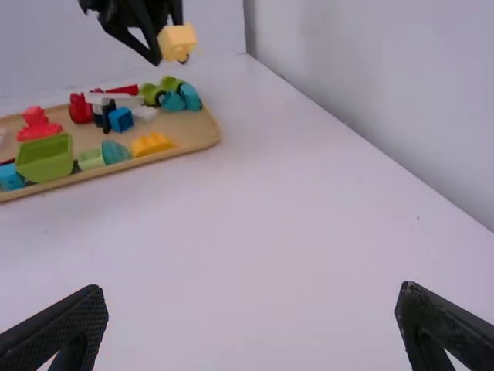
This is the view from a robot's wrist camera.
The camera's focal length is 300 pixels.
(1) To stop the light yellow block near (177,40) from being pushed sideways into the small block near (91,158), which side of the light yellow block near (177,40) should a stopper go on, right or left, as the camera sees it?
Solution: left
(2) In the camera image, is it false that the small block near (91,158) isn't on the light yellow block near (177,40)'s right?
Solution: no
